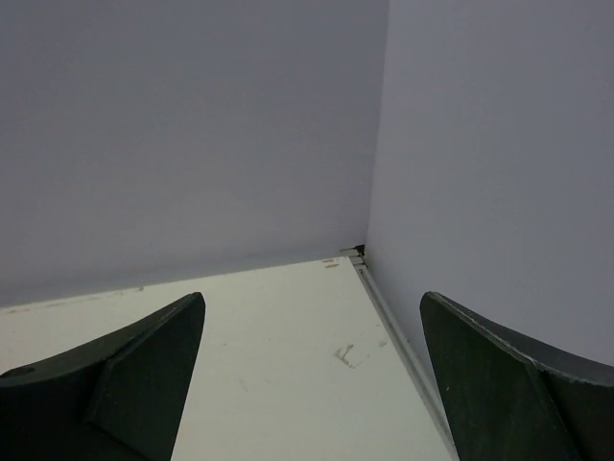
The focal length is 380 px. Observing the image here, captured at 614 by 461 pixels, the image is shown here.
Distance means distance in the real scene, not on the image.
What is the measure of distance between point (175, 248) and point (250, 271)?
163 millimetres

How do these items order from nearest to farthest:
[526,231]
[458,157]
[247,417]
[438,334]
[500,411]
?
[500,411], [438,334], [526,231], [458,157], [247,417]

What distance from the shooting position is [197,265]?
0.811m

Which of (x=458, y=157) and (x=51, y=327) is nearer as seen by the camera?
(x=458, y=157)

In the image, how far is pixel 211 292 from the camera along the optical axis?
2.476 feet

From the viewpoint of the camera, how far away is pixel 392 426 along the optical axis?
0.538m

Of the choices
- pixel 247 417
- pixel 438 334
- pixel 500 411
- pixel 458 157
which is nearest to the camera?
pixel 500 411

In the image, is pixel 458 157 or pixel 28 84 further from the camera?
pixel 28 84

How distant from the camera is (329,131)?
2.373 ft

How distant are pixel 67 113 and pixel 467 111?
59.8 cm

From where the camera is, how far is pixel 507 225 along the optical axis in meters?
0.428

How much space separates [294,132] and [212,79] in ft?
0.555

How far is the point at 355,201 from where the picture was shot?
0.831 metres

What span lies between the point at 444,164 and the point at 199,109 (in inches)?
16.21

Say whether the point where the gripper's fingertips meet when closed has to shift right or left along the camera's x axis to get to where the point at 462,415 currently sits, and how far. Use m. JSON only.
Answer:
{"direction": "right", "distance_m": 0.044}

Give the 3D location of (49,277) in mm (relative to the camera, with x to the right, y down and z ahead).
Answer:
(-526, 80, 739)

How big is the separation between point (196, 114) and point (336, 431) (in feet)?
1.801

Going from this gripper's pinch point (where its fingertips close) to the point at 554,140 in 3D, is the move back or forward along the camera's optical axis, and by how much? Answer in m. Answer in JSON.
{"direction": "forward", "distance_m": 0.204}

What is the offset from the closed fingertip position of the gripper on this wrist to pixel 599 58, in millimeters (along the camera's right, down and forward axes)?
(232, -162, 153)

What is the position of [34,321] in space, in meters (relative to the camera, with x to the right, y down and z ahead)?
(-0.519, 0.156, 0.689)

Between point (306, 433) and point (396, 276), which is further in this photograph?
point (396, 276)

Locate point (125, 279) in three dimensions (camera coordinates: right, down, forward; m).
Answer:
(-0.393, 0.088, 0.779)

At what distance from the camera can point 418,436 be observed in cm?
52.7

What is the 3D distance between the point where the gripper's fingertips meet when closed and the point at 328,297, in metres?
0.609

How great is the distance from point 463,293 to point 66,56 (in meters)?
0.672

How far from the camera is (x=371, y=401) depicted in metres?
0.570

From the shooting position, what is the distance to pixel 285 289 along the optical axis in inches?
30.15
